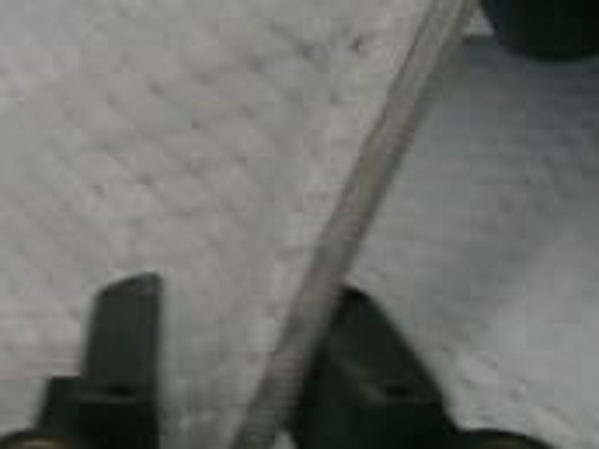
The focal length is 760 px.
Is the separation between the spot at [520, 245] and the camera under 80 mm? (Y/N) N
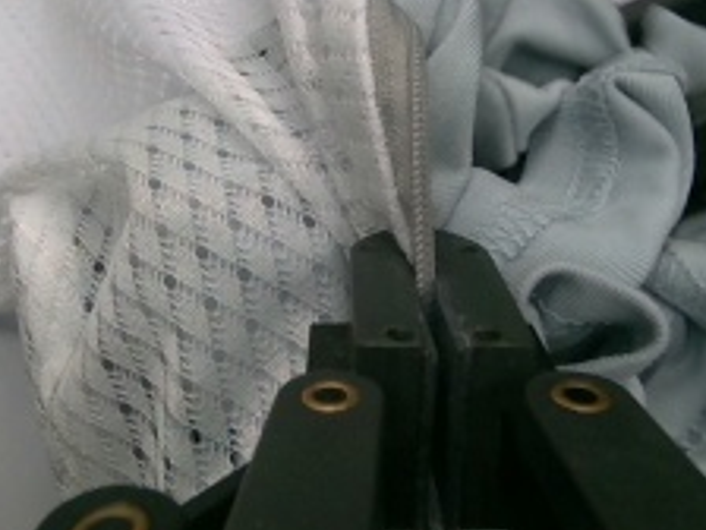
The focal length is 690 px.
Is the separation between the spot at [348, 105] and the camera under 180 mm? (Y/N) Y
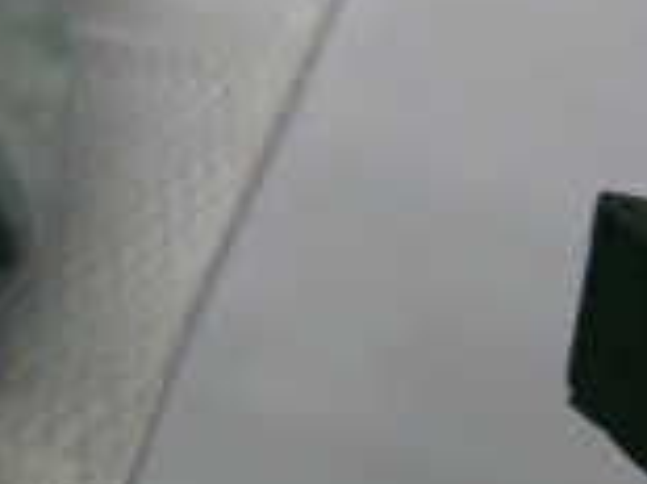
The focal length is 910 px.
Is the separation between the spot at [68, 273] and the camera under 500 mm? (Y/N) Y
